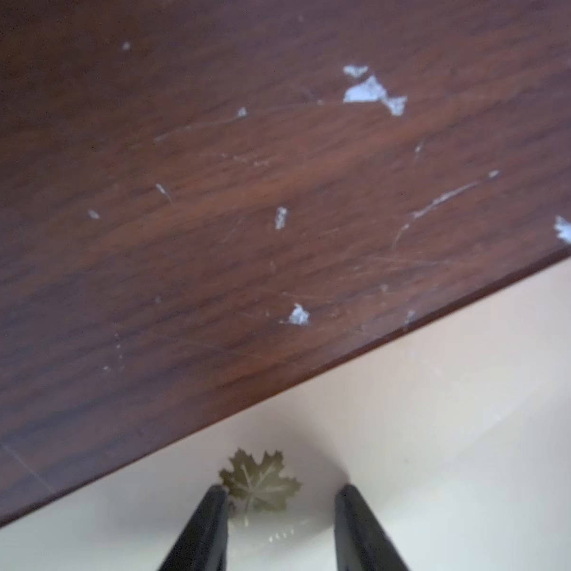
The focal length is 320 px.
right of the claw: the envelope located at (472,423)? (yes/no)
Yes
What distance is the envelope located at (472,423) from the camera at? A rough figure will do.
About 9 cm.
